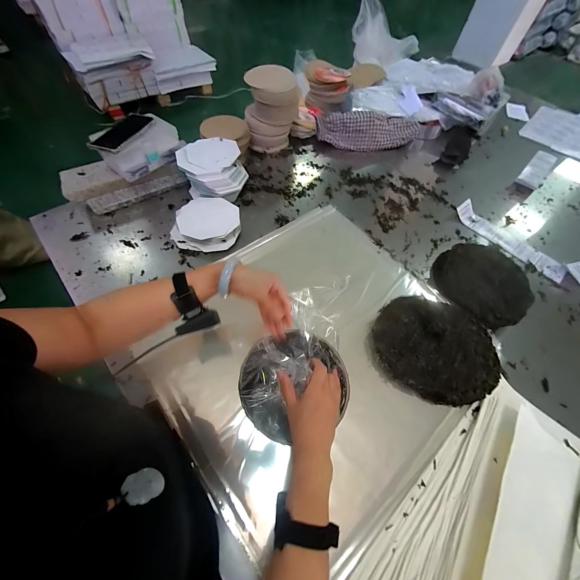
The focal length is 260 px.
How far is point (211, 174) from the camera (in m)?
0.676
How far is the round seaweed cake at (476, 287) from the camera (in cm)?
62.9
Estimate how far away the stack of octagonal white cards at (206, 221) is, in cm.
68.2
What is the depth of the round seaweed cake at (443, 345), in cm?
51.2
